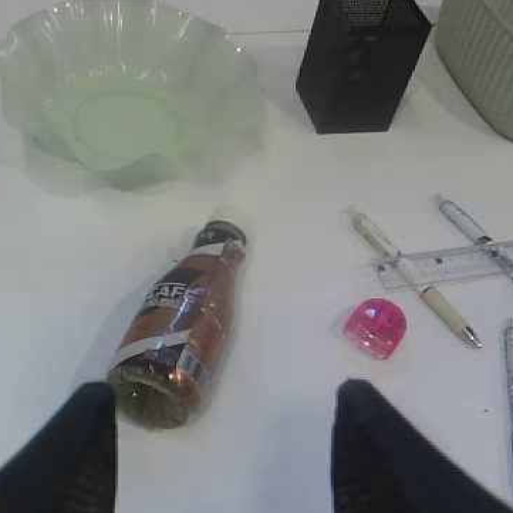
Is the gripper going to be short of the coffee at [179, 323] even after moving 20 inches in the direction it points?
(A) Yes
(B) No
(B)
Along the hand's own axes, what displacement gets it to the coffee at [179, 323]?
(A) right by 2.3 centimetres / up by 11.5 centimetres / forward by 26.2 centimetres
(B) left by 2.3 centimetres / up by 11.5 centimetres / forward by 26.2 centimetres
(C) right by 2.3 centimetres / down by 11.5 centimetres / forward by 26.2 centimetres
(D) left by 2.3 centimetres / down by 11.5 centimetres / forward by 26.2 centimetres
(D)
